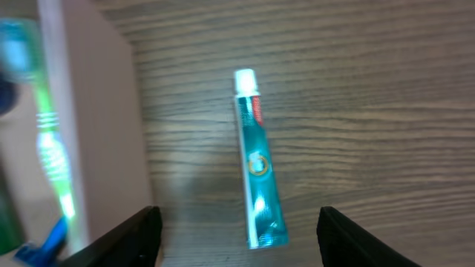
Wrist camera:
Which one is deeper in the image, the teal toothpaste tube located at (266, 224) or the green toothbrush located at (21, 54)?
The teal toothpaste tube.

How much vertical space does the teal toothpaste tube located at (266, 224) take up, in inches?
0.8 inches.

